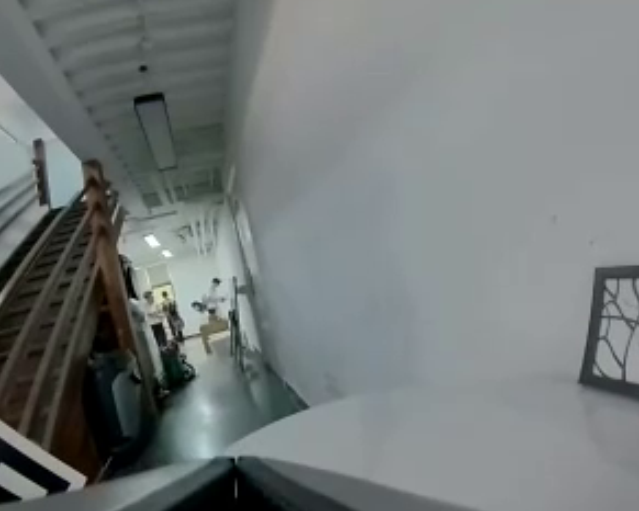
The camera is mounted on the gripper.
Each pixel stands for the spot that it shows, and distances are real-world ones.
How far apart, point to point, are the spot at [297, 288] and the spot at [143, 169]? ~250.2 centimetres
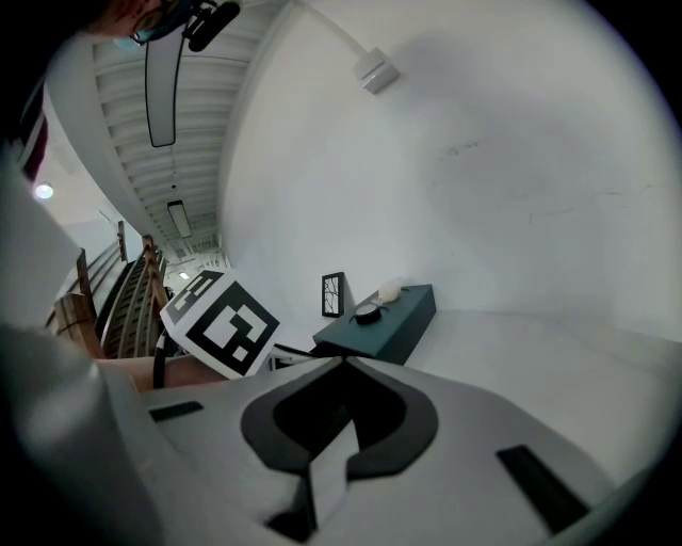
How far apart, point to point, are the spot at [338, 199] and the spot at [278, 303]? ~94.5 centimetres
